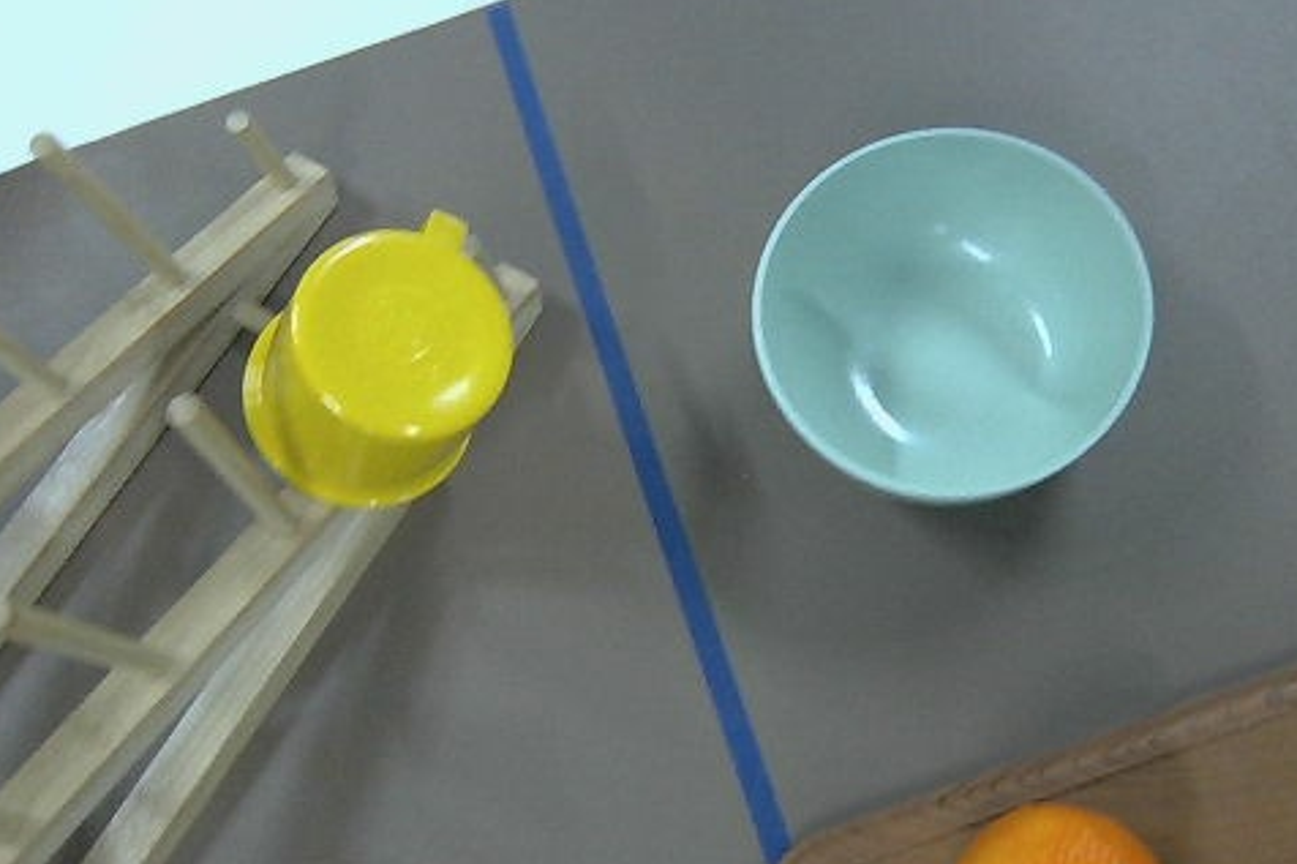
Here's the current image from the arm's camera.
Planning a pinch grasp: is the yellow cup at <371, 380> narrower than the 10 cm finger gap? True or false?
True
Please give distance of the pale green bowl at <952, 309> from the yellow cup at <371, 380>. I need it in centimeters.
21.5 cm or so.
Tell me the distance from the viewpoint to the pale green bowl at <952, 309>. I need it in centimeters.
The depth is 47.9 cm.
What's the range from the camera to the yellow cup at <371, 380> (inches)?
The camera is 14.6 in from the yellow cup at <371, 380>.
